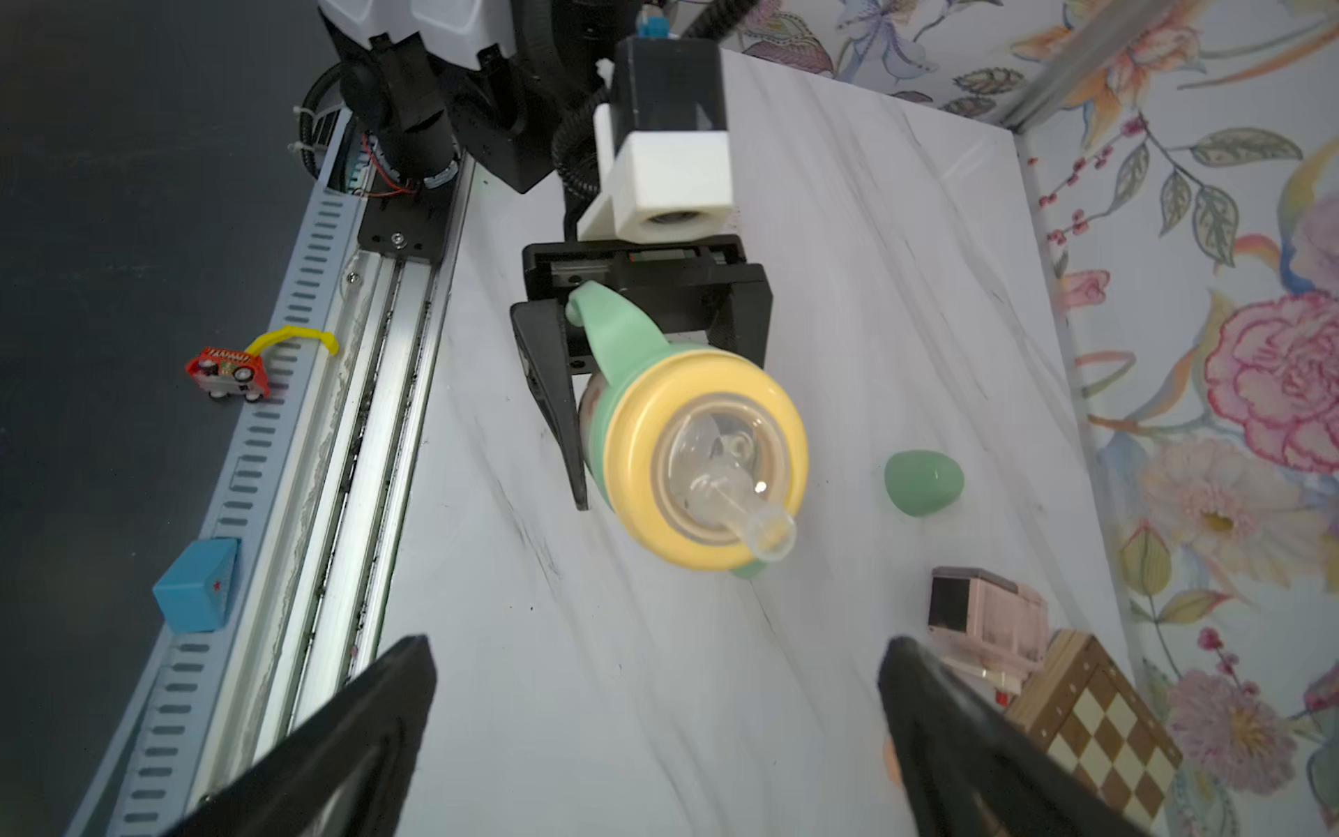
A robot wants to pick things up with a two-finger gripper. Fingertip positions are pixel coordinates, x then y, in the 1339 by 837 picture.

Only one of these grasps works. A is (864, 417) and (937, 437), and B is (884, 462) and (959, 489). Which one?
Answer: B

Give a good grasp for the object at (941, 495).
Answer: [[923, 437], [928, 531]]

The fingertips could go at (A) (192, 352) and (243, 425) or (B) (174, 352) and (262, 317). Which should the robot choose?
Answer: A

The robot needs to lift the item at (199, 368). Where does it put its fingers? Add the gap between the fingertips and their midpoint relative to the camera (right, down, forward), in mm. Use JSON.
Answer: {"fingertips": [[238, 345], [277, 398]], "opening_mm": 52, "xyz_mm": [-309, -22, 365]}

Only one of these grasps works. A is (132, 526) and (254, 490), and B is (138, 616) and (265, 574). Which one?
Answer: B

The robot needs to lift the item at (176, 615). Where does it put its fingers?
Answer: [[138, 615], [266, 552]]

